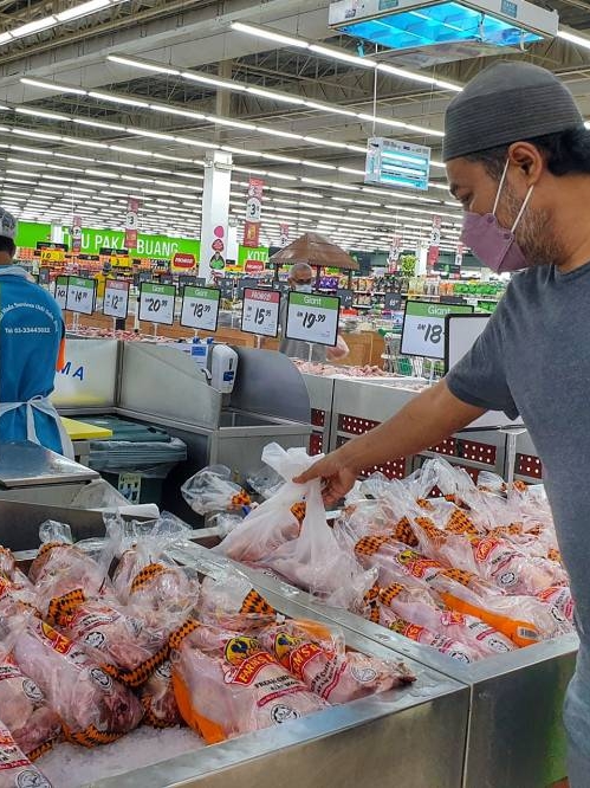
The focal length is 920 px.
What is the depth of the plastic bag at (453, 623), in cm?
179.6
